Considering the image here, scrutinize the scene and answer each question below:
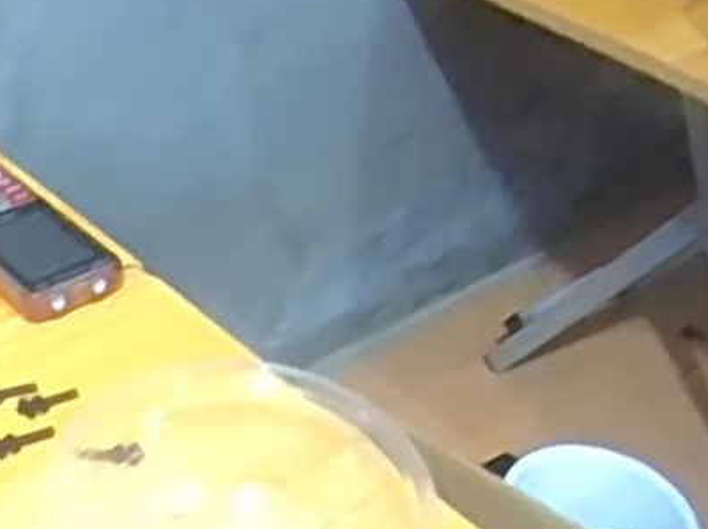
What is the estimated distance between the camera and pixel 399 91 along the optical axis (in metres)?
1.262

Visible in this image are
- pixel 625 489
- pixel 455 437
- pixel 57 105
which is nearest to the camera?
pixel 57 105

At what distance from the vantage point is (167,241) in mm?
1133

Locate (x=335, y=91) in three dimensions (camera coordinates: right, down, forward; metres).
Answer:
(-0.019, -0.169, 1.202)

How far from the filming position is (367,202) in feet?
4.371

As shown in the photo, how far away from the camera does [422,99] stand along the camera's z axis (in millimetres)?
1290

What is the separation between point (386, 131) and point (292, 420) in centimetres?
78.8

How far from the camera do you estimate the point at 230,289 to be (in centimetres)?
123.4

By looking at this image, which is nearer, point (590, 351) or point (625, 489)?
point (625, 489)

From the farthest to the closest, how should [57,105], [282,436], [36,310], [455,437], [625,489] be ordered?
[455,437] > [625,489] > [57,105] > [36,310] > [282,436]

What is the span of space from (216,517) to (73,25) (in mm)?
558

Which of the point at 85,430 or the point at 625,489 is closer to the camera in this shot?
the point at 85,430

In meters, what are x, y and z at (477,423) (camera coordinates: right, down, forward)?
(0.139, 0.182, 1.412)

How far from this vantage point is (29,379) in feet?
1.803

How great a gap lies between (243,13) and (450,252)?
517mm

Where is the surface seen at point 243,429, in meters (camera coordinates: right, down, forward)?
(-0.048, 0.071, 0.527)

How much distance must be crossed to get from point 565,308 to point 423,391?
189mm

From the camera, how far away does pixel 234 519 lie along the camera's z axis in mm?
470

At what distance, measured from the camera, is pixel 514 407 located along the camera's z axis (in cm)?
142.3

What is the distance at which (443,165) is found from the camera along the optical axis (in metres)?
1.378

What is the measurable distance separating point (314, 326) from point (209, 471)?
33.90 inches

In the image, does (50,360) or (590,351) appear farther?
(590,351)

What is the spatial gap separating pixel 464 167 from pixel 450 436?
1.007ft
